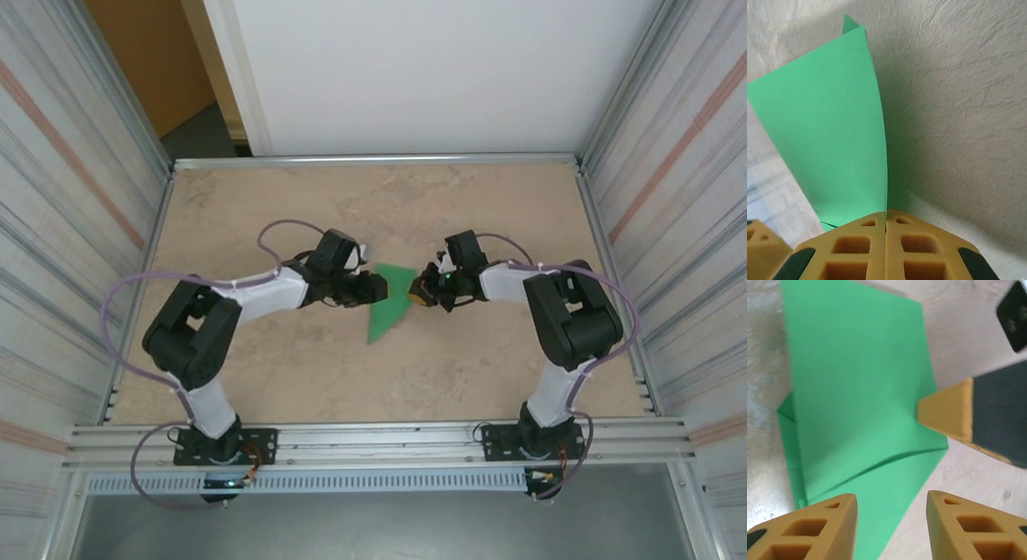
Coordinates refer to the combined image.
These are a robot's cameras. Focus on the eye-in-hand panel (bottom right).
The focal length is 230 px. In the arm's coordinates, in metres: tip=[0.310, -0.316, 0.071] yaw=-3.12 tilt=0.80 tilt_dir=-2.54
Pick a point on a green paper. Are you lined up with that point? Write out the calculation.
Green paper: pixel (856, 391)
Where the gripper would land, going straight down: (839, 477)
Gap right in the picture ≈ 0.011 m
Gap up in the picture ≈ 0.048 m
Picture right, in the arm's axes = (cos(yaw), sin(yaw)) = (cos(-3.12), sin(-3.12)) = (-1.000, -0.022)
Picture up, in the arm's axes = (-sin(yaw), cos(yaw)) = (0.022, -1.000)
Move = gap right · picture right + gap up · picture up = 0.011 · (-1.000, -0.022) + 0.048 · (0.022, -1.000) = (-0.010, -0.048) m
Goal = tip + move = (0.310, -0.316) + (-0.010, -0.048) = (0.300, -0.364) m
Distance to move = √((-0.010)² + (-0.048)²) = 0.049 m
Lined up (within 0.02 m)? 0.049 ≥ 0.02, so no
